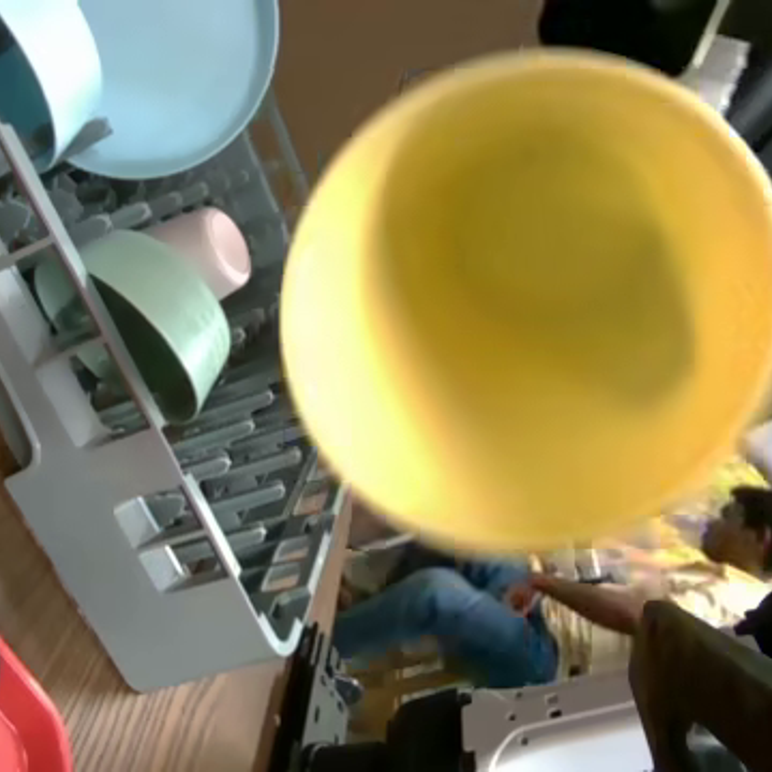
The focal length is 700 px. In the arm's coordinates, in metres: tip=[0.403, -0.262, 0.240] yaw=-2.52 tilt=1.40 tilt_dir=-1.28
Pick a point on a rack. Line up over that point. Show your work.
Rack: at (181, 513)
Spot straight below the gripper: left of the picture
Error right in the picture ≈ 0.173 m
Error up in the picture ≈ 0.168 m
Picture right, in the arm's axes = (cos(yaw), sin(yaw)) = (cos(-2.52), sin(-2.52)) = (-0.813, -0.582)
Picture up, in the arm's axes = (-sin(yaw), cos(yaw)) = (0.582, -0.813)
Move = error right × picture right + error up × picture up = 0.173 × (-0.813, -0.582) + 0.168 × (0.582, -0.813) = (-0.043, -0.237) m
Target = tip + move = (0.403, -0.262) + (-0.043, -0.237) = (0.360, -0.499) m
Length of the move = √((-0.043)² + (-0.237)²) = 0.241 m
Lined up to begin with (within 0.02 m)? 0.241 ≥ 0.02, so no
